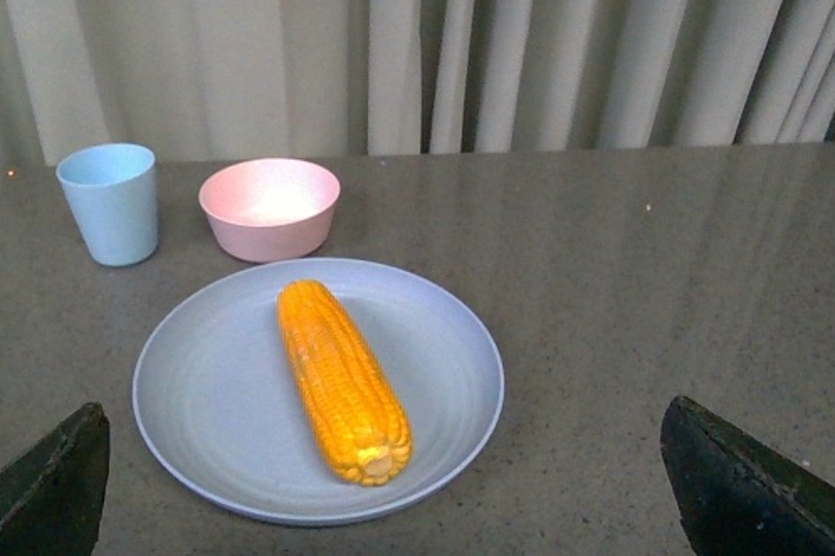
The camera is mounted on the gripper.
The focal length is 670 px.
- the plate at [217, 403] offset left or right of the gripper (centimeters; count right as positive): -7.7
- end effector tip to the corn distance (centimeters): 25.7
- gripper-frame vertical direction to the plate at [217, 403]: down
